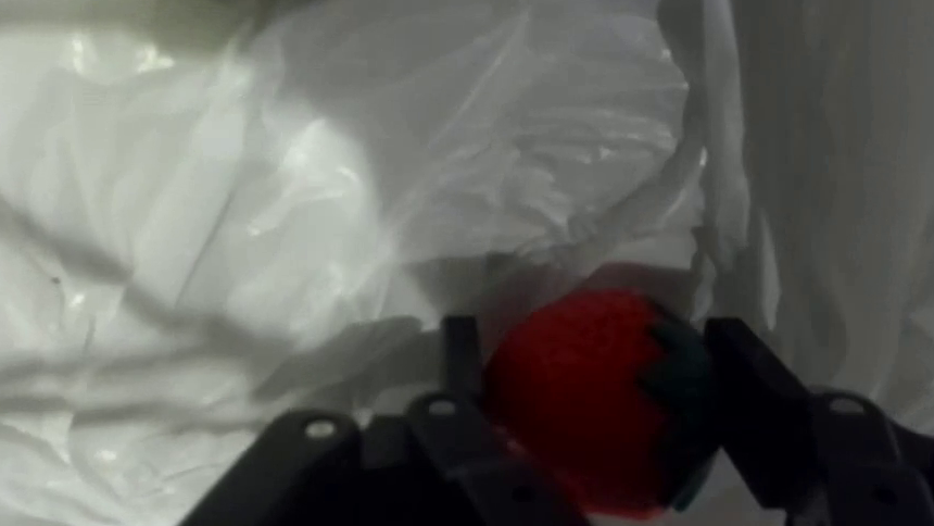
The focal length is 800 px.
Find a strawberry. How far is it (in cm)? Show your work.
Location: (582, 403)
Opposite edges: (532, 313), (701, 481)
Apparent size = √((701 - 532)² + (481 - 313)²) = 238 px
True size ≈ 4.3 cm
Depth = focal length × true size / apparent size = 800 × 4.3 / 238 = 14.5 cm
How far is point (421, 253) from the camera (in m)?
0.162
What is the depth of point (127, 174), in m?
0.149
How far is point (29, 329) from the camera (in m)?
0.160
